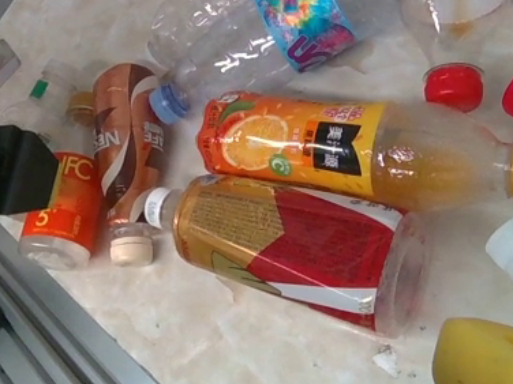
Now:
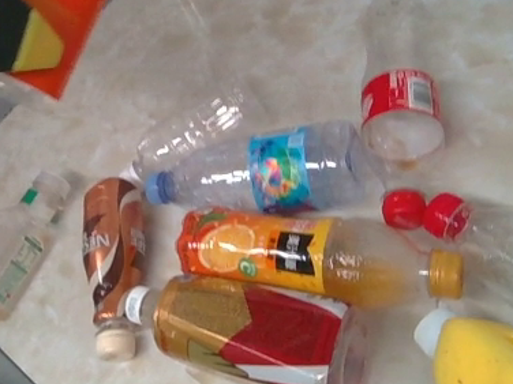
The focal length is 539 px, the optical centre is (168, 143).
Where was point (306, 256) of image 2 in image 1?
[350, 151]
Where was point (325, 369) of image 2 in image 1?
[372, 292]
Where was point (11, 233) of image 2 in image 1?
hidden
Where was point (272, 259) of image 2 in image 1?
[309, 155]
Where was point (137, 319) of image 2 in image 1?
[157, 223]
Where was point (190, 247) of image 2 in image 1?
[212, 142]
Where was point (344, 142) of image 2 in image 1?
[401, 3]
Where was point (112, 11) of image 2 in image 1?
out of view
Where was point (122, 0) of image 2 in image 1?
out of view
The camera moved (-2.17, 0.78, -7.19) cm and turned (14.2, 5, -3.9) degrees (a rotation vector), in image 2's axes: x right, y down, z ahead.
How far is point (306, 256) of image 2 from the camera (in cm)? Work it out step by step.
In image 1: (350, 151)
Lens distortion: small
With the camera's turn undone = (350, 151) rotated by (-14.2, -5, 3.9) degrees = (299, 297)
Disparity in y = 297 - 256 = 41 px
Pixels from centre = 297 - 143 = 154 px
Depth = (focal length * move down - pixels from centre * move ahead) / disparity = (539 * 0.78 - 154 * (-7.19)) / 41 = (420.42 - (-1107.26)) / 41 = 1527.68 / 41 = 37.3 cm
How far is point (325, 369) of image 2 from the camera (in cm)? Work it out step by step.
In image 1: (372, 292)
Lens distortion: small
With the camera's turn undone = (372, 292) rotated by (-14.2, -5, 3.9) degrees = (323, 456)
Disparity in y = 456 - 369 = 87 px
Pixels from centre = 456 - 143 = 313 px
Depth = (focal length * move down - pixels from centre * move ahead) / disparity = (539 * 0.78 - 313 * (-7.19)) / 87 = (420.42 - (-2250.47)) / 87 = 2670.89 / 87 = 30.7 cm
